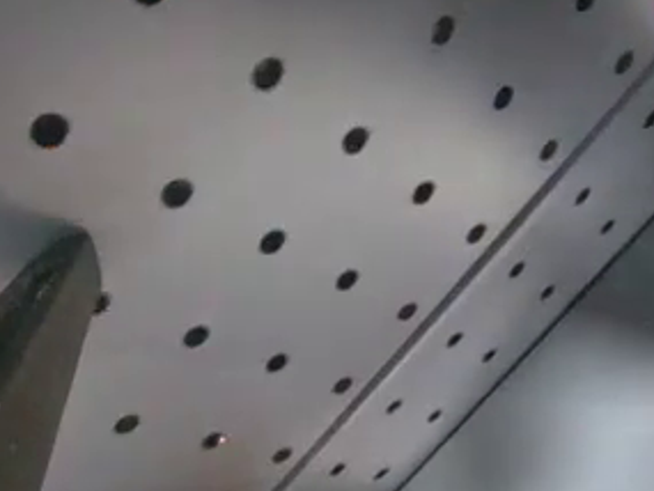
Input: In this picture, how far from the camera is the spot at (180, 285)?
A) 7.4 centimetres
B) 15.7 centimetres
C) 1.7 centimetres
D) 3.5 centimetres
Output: B
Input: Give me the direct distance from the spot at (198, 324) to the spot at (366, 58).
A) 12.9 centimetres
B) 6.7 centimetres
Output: B
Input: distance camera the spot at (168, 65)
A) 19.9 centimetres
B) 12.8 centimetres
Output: B
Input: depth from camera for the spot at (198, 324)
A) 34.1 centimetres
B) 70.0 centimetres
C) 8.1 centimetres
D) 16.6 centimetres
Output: D
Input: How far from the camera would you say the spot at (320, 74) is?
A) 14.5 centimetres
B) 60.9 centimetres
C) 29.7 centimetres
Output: A
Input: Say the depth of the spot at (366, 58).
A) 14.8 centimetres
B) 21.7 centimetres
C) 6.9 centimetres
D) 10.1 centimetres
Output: A
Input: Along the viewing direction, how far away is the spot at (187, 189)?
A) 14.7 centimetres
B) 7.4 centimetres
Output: A
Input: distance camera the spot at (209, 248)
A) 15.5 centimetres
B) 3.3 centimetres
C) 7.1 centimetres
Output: A
